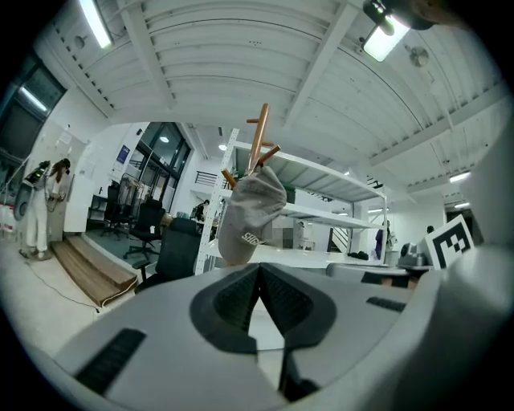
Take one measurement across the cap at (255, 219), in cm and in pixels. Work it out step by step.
True span ≈ 12.0 cm
Opposite edges: (225, 205), (272, 228)
Span in the image = sqrt((272 - 225)^2 + (228 - 205)^2) = 52 px
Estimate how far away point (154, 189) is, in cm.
379.2
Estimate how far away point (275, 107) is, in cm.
143.2
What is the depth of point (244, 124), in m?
1.560
